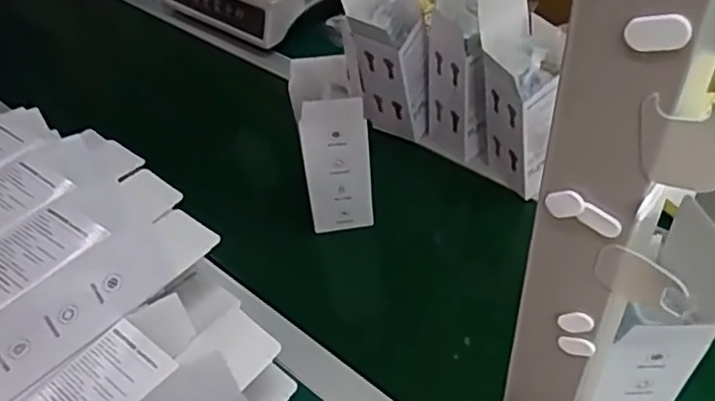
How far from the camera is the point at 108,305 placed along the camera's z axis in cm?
50.5

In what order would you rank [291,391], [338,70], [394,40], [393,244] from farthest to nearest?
1. [393,244]
2. [394,40]
3. [338,70]
4. [291,391]

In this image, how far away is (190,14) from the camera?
1080mm

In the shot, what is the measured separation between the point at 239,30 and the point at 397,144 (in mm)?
389

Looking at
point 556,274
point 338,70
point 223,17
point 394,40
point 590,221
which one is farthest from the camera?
point 223,17

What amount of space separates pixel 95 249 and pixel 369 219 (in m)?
0.34

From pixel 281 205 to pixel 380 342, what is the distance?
0.39 m

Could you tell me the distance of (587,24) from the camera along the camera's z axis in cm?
19.5

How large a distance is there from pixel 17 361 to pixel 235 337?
175mm

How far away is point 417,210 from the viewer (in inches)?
32.46

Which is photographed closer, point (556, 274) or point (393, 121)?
point (556, 274)

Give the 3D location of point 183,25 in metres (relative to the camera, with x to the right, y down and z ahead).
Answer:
(-0.307, -0.309, 1.126)

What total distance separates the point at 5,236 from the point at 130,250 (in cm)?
9.4

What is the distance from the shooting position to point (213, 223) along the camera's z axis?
3.510 feet

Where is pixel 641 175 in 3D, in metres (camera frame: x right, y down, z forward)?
(0.095, -0.008, 0.213)

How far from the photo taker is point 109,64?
71.99 inches

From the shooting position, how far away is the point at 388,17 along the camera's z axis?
29.70 inches

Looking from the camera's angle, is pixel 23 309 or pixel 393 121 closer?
pixel 23 309

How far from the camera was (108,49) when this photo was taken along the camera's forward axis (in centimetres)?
180.2

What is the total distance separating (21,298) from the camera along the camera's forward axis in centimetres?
45.6

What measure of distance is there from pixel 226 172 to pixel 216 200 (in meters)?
0.05

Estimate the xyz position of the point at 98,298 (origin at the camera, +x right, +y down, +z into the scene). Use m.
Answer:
(-0.201, 0.076, 0.497)

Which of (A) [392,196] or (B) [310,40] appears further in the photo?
(B) [310,40]
